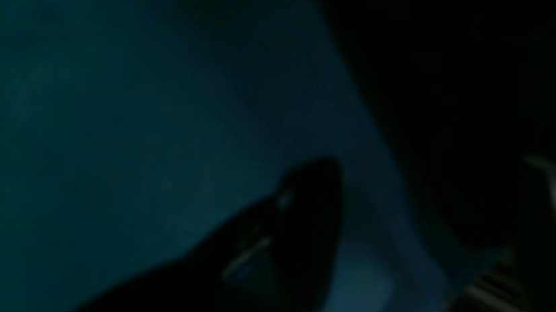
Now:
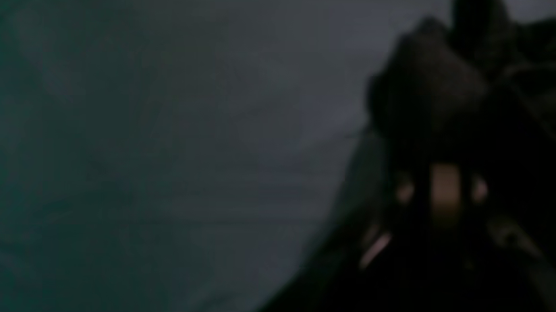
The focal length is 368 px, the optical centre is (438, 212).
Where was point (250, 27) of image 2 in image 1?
out of view
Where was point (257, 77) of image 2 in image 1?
out of view
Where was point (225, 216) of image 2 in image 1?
out of view
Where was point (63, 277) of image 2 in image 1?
out of view
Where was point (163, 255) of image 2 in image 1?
out of view
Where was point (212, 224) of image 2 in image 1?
out of view
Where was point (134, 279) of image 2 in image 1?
out of view
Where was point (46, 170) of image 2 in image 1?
out of view
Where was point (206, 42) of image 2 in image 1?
out of view
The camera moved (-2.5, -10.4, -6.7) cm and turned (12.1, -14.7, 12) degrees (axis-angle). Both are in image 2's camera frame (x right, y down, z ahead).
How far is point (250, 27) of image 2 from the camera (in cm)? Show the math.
In image 1: out of view, so can't triangulate
Depth ≈ 18.2 cm
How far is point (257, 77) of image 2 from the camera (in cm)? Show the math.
In image 1: out of view, so can't triangulate
Depth ≈ 17.9 cm
